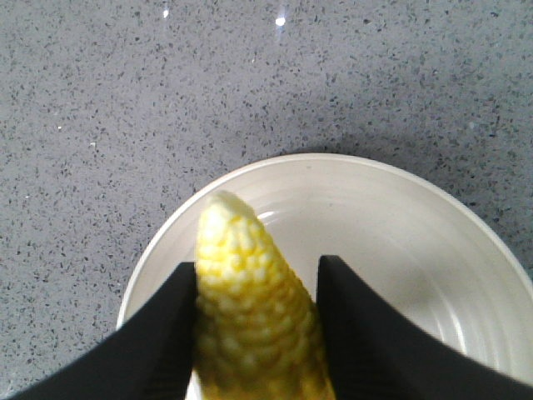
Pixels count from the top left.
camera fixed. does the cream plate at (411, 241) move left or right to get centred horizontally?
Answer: Left.
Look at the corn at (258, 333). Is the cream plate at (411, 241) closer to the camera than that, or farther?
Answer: Farther.
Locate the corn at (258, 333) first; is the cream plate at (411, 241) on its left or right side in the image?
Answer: Right.
